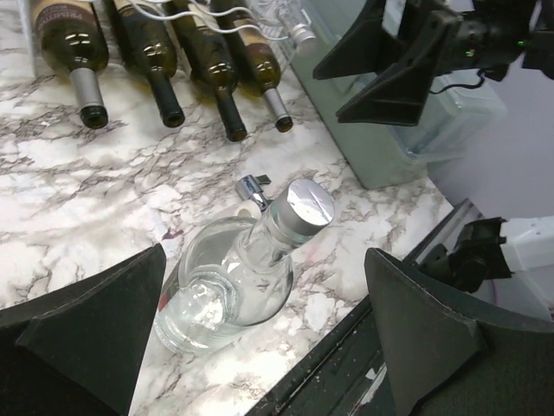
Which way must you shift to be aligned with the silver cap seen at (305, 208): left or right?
Right.

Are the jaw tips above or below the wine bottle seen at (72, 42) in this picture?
Below.

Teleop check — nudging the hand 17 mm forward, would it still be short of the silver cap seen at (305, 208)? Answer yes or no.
Yes.

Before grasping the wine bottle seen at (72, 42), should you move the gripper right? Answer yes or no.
No.

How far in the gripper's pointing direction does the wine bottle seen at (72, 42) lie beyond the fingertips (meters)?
0.322 m.

